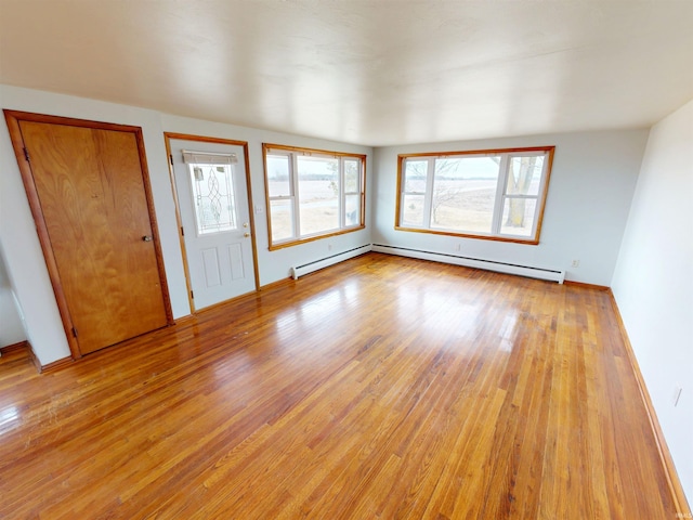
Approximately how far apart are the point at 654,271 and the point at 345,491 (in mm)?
2986

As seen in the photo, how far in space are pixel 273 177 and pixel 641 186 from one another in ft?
15.6

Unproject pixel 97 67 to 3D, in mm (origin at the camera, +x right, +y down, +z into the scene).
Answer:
(-1448, -1120, 1656)

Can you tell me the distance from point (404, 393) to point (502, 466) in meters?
0.73

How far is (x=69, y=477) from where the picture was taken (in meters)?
1.57

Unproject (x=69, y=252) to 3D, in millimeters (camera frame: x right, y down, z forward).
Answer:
(-2365, -60, 2430)

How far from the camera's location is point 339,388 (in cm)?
223

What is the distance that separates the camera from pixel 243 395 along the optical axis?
2.15 m

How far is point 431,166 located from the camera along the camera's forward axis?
17.7 feet

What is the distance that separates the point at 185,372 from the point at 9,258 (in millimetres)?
1573

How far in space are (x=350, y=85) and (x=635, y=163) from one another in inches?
163

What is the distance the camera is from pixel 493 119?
3.12 meters

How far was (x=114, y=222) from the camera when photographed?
2643 mm

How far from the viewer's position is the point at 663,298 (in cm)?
211

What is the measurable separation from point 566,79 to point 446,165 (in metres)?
3.52

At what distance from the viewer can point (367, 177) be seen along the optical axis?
19.7 feet

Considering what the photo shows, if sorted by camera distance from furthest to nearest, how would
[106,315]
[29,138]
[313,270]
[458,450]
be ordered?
[313,270] > [106,315] > [29,138] > [458,450]

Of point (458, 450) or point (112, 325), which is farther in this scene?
point (112, 325)

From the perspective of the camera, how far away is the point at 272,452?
5.60ft

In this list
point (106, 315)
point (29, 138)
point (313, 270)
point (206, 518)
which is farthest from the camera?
point (313, 270)

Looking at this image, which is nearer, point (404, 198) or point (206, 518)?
point (206, 518)

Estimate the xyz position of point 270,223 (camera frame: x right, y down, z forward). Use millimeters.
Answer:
(-1114, -529, 4148)

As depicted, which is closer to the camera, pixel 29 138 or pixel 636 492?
pixel 636 492
